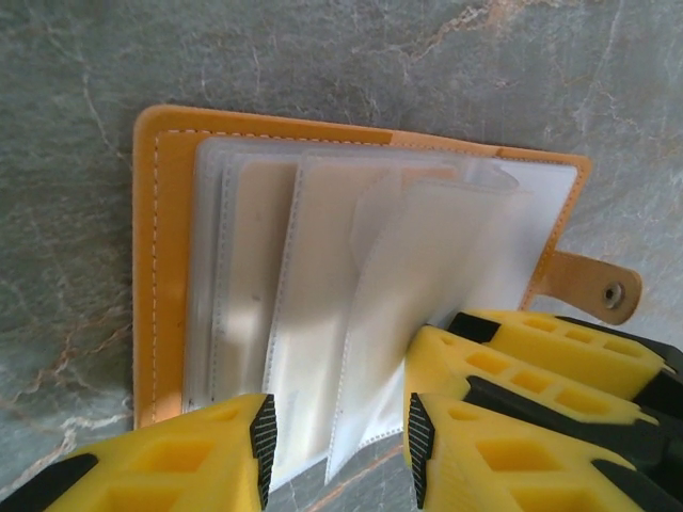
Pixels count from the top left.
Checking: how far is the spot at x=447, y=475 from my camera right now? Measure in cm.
6.8 centimeters
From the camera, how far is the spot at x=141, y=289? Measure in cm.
8.6 centimeters
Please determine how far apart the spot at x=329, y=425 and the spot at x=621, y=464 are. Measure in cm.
8.6 centimeters
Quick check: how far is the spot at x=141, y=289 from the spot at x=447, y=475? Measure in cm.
6.7 centimeters
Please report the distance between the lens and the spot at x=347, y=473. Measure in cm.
16.5 centimeters
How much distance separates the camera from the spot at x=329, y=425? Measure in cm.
13.1 centimeters
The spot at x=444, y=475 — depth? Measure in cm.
6.9 centimeters
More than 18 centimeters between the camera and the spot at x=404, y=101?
no
